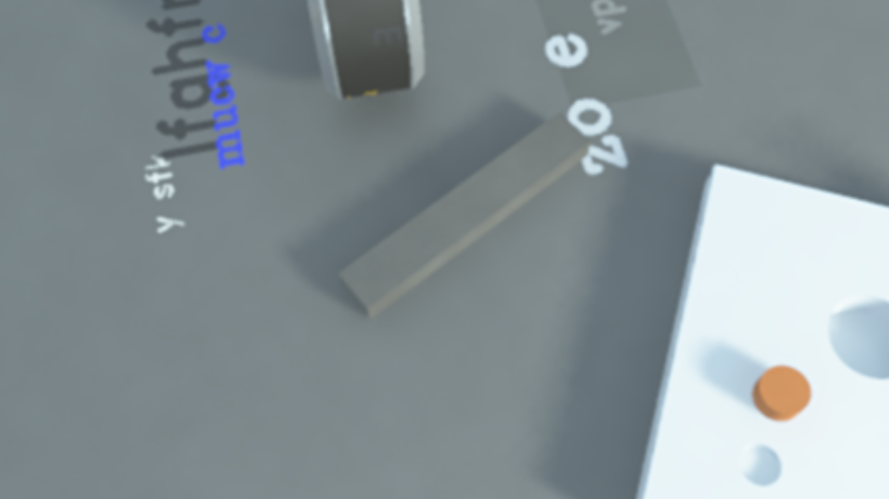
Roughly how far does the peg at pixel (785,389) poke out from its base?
approximately 0.3 inches
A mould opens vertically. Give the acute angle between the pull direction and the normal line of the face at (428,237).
approximately 0°
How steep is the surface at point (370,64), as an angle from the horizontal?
approximately 87°
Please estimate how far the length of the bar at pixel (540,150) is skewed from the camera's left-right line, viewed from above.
approximately 40°
